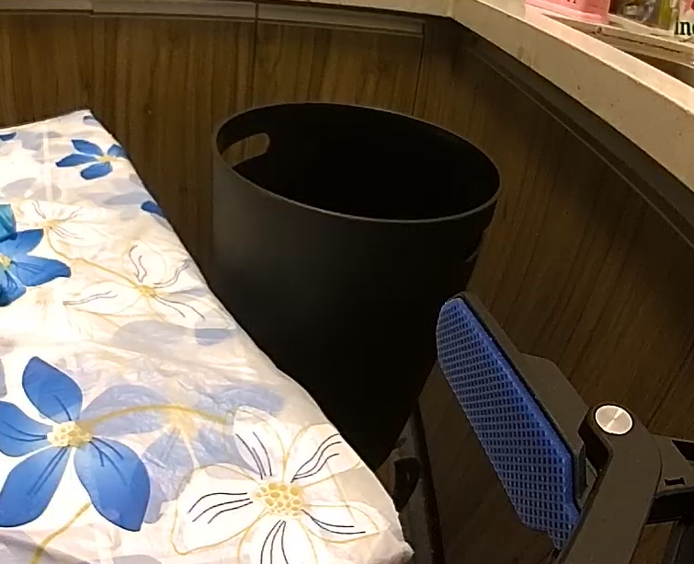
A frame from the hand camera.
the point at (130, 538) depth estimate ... 22.0 centimetres
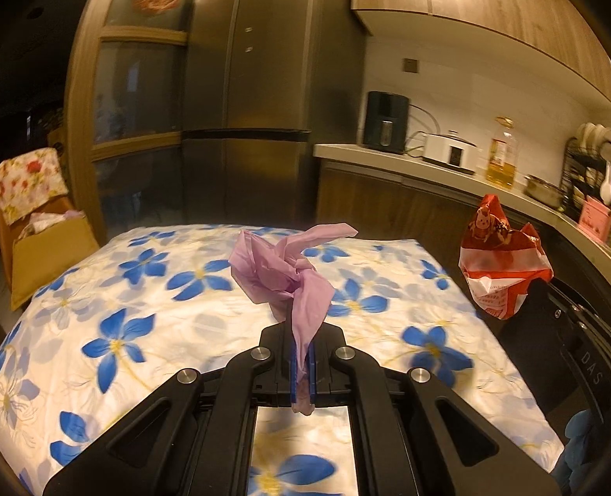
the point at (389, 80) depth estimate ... 106.7 centimetres
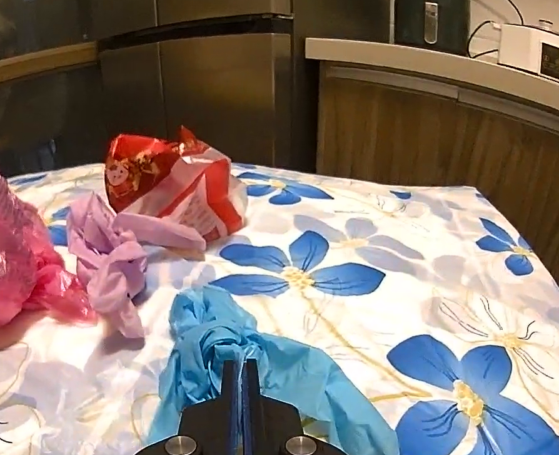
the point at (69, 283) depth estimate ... 17.6 centimetres
